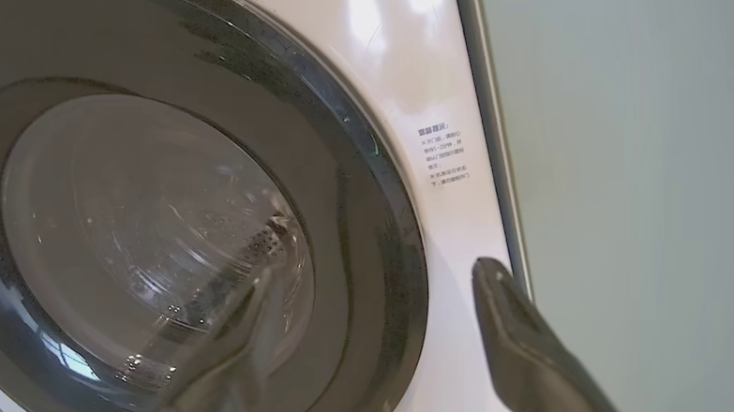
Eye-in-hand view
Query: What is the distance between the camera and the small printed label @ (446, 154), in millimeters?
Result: Around 337 millimeters
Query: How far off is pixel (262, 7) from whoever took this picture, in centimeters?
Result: Around 31.2 centimeters
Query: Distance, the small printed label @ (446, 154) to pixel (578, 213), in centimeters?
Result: Around 11.2 centimeters
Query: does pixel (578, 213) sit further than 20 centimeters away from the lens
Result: Yep
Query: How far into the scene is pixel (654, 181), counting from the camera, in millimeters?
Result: Around 330 millimeters
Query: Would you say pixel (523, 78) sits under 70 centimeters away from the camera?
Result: Yep
